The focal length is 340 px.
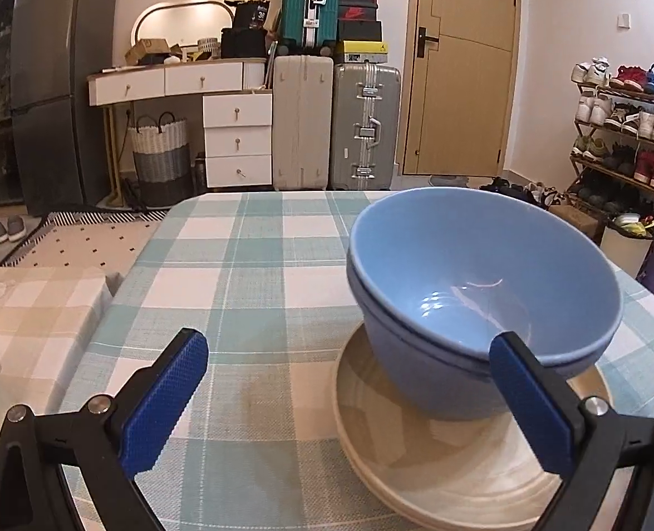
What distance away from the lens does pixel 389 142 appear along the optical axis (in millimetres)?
2215

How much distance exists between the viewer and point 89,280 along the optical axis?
589 millimetres

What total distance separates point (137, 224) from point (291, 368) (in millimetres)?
2002

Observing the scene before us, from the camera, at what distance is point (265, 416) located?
0.881 feet

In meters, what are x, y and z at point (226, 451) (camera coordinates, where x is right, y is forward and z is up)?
(-0.082, 0.234, -0.150)

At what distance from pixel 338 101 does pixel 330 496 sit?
7.184 feet

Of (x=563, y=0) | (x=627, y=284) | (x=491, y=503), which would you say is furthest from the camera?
(x=563, y=0)

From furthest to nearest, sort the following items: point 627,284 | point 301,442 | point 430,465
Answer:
point 627,284 > point 301,442 > point 430,465

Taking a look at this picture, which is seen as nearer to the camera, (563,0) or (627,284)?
(627,284)

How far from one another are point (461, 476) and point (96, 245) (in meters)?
2.05

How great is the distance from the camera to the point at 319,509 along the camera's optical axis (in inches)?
7.72

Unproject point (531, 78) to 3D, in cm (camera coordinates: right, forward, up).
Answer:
(208.0, 260.0, 186.8)

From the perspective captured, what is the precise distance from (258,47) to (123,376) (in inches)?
86.61

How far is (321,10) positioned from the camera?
1.77 m

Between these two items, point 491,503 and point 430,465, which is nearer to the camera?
point 491,503

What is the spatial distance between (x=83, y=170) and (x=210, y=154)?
974 millimetres

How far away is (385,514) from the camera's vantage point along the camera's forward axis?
0.622ft

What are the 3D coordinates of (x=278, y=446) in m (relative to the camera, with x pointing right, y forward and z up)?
(-0.040, 0.243, -0.146)

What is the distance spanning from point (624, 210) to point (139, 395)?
258.5 centimetres

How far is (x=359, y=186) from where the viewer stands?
235.8cm

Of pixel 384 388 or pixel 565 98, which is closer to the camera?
pixel 384 388

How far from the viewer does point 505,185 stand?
8.614 feet

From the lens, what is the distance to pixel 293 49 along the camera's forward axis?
1.90 metres
